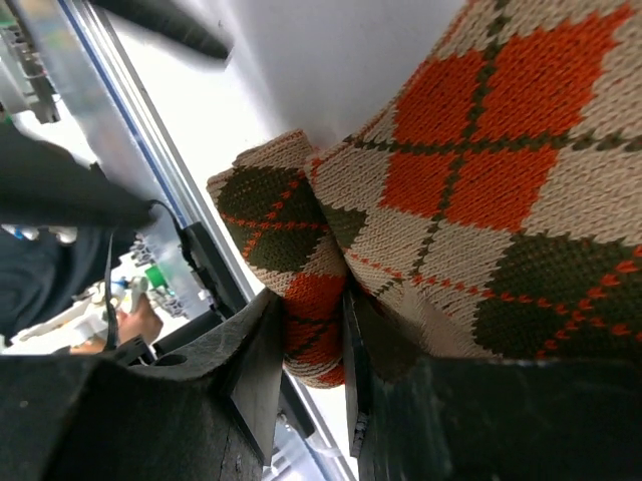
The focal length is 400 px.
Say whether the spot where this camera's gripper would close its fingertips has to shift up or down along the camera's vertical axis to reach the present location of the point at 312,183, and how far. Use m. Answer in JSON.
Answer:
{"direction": "up", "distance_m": 0.033}

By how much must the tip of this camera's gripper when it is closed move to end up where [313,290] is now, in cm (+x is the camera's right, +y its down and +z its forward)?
(0.1, -0.3, -2.8)

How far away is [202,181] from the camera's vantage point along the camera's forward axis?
0.254 metres

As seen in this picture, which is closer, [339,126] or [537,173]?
[537,173]

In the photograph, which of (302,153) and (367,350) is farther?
(302,153)

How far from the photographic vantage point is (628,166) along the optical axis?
59 millimetres

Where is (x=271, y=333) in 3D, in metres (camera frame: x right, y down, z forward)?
(-0.016, 0.026, 0.108)

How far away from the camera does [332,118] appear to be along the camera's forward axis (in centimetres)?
11.7

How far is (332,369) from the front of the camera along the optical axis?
0.136 meters

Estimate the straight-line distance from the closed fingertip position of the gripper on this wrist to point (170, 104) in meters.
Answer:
0.154

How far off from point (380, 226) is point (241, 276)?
20.4 cm

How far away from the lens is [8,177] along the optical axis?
0.089 meters

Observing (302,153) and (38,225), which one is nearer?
(38,225)

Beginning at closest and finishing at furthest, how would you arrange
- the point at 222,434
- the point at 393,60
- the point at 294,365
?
the point at 222,434 < the point at 393,60 < the point at 294,365

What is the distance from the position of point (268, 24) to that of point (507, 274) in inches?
3.89

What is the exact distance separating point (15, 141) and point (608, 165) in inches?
5.23

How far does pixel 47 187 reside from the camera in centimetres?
9.4

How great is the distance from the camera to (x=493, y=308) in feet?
0.293

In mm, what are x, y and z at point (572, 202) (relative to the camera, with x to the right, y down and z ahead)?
(42, -6, 68)

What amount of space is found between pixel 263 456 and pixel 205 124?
16.0cm

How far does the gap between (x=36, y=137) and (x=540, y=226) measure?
0.133m

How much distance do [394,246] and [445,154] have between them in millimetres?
28

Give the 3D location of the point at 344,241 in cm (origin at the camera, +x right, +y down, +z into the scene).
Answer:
(0.4, 0.1, 11.0)

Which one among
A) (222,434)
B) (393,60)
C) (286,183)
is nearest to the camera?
(222,434)

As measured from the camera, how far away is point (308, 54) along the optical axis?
0.365 feet

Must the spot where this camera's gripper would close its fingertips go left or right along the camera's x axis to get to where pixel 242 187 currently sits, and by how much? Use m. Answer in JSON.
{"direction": "left", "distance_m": 0.020}

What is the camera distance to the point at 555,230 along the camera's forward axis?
0.236 ft
